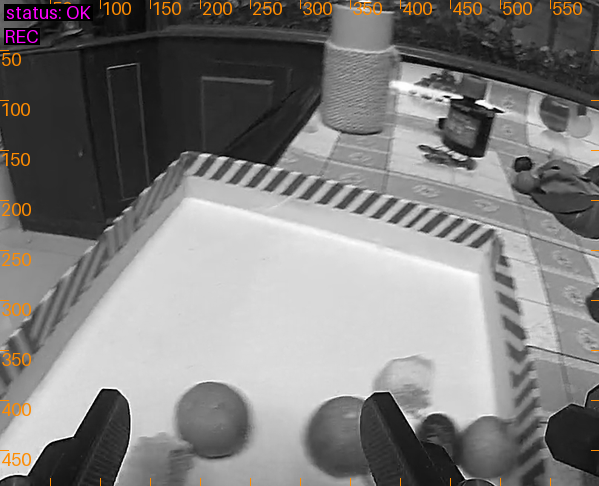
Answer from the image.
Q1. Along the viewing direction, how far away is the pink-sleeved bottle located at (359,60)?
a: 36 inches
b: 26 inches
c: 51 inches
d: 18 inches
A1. d: 18 inches

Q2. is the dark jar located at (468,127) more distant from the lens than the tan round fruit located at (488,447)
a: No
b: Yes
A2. b: Yes

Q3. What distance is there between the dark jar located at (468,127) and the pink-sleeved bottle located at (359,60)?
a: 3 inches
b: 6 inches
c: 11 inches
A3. b: 6 inches

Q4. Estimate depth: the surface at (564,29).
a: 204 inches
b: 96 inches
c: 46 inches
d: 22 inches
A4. c: 46 inches

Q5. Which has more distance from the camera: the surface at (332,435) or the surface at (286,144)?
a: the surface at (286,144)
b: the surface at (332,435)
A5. a: the surface at (286,144)

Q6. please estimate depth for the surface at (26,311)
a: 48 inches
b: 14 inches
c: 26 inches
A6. a: 48 inches

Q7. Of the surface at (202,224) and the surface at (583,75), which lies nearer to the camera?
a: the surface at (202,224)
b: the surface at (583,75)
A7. a: the surface at (202,224)

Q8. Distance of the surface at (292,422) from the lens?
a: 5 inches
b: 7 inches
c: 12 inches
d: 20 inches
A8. b: 7 inches

